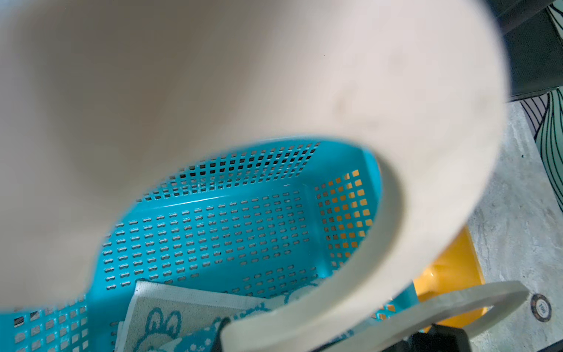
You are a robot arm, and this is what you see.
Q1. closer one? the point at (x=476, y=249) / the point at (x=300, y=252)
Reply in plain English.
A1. Checking the point at (x=476, y=249) against the point at (x=300, y=252), the one with less depth is the point at (x=300, y=252).

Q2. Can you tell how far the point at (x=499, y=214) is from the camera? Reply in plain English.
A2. Relative to the camera, the point at (x=499, y=214) sits at a depth of 475 mm.

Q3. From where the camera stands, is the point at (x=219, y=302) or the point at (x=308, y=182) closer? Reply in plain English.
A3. Of the point at (x=219, y=302) and the point at (x=308, y=182), the lower depth value goes to the point at (x=219, y=302).

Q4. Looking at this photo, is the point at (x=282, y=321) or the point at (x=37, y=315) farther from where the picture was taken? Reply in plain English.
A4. Looking at the point at (x=282, y=321) and the point at (x=37, y=315), the one further back is the point at (x=37, y=315).

